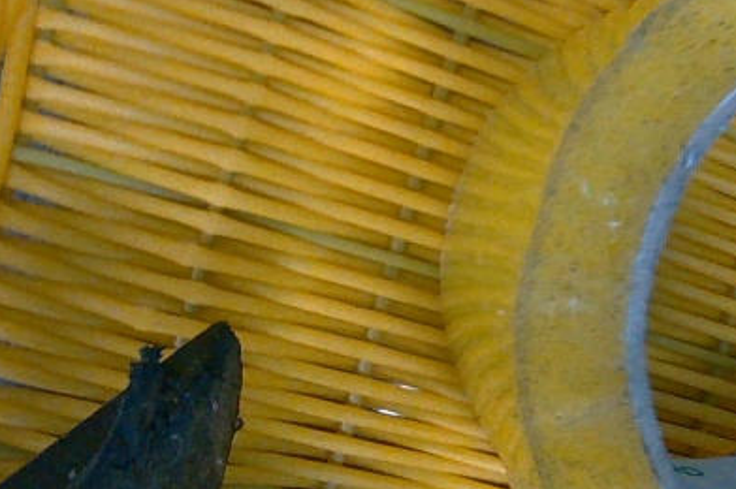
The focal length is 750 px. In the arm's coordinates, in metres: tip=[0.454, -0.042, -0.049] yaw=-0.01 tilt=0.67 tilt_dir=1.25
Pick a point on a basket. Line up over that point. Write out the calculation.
Basket: at (196, 63)
Where the gripper would land: (552, 352)
Error right in the image ≈ -0.051 m
Error up in the image ≈ 0.044 m
Image right, in the arm's axes = (cos(yaw), sin(yaw)) = (cos(-0.01), sin(-0.01)) = (1.000, -0.010)
Image up, in the arm's axes = (-sin(yaw), cos(yaw)) = (0.010, 1.000)
Move = error right × image right + error up × image up = -0.051 × (1.000, -0.010) + 0.044 × (0.010, 1.000) = (-0.051, 0.045) m
New position = tip + move = (0.454, -0.042) + (-0.051, 0.045) = (0.403, 0.003) m
Distance to move = √((-0.051)² + 0.045²) = 0.068 m
Lined up before the move (within 0.02 m)? 0.068 ≥ 0.02, so no
